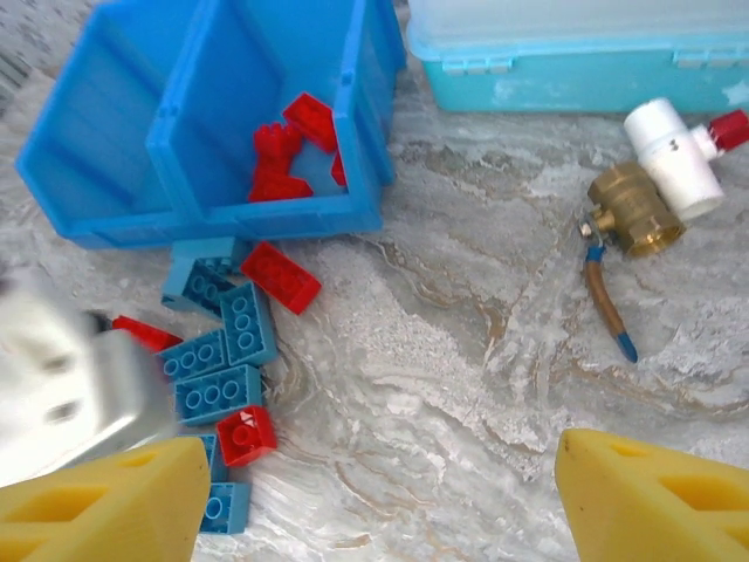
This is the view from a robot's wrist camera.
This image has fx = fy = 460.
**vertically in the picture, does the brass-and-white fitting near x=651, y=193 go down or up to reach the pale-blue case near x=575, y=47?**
up

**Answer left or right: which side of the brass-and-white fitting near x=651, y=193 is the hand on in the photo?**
left

